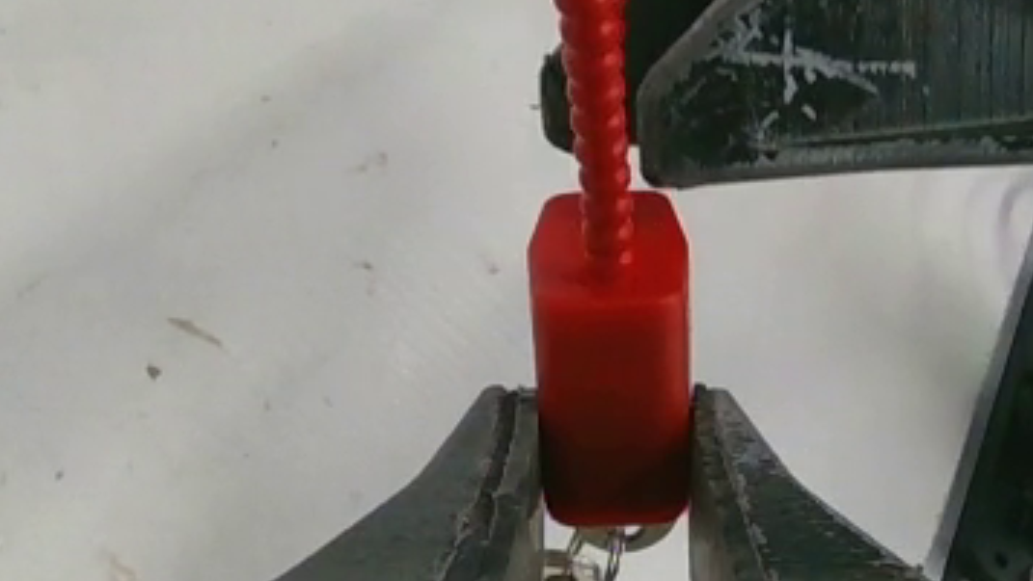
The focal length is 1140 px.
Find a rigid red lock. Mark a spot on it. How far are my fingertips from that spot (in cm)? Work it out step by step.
Where the fingertips would meet: at (621, 417), depth ≈ 14.9 cm
Rigid red lock: at (609, 325), depth ≈ 12.3 cm
Forward = object depth - fingertip depth = 12.3 - 14.9 = -2.6 cm
Right of the fingertips ≈ -0.1 cm
Down from the fingertips ≈ -1.3 cm
Distance = sqrt(forward^2 + right^2 + down^2) = sqrt((-2.6)^2 + (-0.1)^2 + (-1.3)^2) = 2.9 cm
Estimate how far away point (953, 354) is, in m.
0.47
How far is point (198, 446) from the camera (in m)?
0.29
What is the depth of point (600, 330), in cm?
12.4
